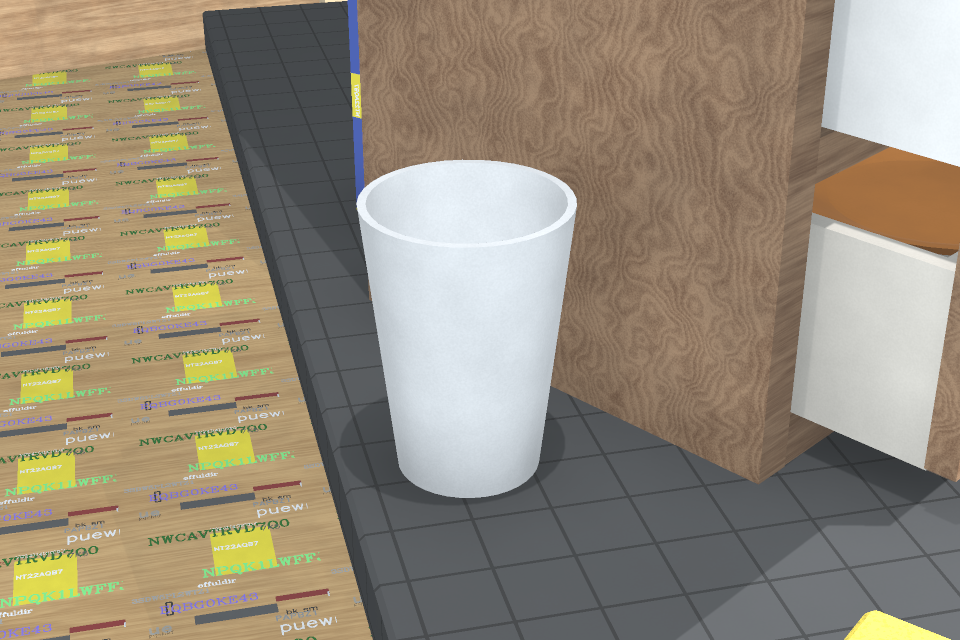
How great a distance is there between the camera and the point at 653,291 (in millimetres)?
547

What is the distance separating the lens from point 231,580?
1.845 meters

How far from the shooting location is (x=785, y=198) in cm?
49.1

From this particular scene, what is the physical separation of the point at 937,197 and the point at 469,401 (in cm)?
30.6

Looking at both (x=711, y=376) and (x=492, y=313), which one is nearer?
(x=492, y=313)

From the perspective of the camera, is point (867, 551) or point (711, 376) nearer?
point (867, 551)

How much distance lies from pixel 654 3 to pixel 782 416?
0.495ft

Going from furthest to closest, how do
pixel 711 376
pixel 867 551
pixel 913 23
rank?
pixel 711 376, pixel 867 551, pixel 913 23

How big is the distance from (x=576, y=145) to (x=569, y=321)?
2.83 inches

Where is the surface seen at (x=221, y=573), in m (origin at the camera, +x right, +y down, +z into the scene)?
(-0.314, 0.308, 1.857)

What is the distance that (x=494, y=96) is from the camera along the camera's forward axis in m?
0.571

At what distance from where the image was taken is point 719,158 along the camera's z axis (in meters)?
0.505

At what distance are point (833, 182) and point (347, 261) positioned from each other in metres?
0.234

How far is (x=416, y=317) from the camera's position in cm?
49.8

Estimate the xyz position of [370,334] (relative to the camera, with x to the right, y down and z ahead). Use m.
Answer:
(-0.046, 0.006, 0.642)

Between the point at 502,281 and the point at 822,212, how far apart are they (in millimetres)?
239

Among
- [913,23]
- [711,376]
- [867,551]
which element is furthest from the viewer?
[711,376]

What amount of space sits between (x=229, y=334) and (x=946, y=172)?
1774 mm

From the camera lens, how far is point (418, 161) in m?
0.615

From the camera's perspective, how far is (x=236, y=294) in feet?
8.269

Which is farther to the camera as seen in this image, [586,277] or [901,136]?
[586,277]

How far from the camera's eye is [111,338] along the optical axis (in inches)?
93.97

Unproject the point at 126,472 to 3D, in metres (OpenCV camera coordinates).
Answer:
(-0.475, 0.205, 2.053)
